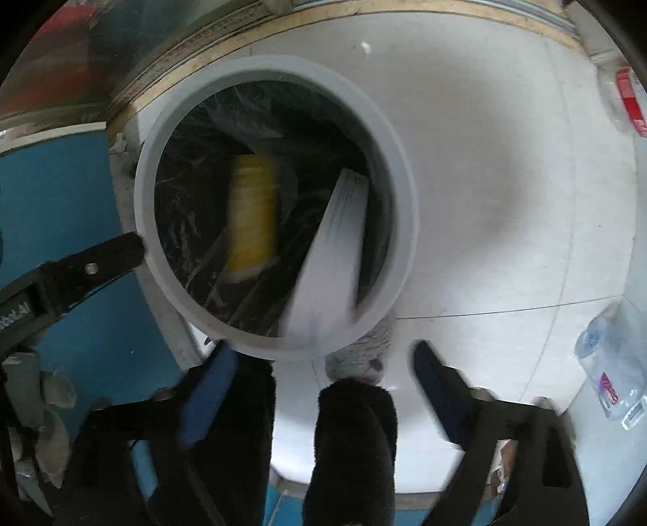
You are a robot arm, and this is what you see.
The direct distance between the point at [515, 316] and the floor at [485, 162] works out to twenty-nine centimetres.
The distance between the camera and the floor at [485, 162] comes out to twenty-nine centimetres.
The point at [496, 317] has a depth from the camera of thirty-eight centimetres.
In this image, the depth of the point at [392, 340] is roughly forty-four centimetres.
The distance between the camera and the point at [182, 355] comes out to sixty-three centimetres.
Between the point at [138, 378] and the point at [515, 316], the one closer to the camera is the point at [515, 316].
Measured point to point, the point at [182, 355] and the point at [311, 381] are forty-one centimetres apart.
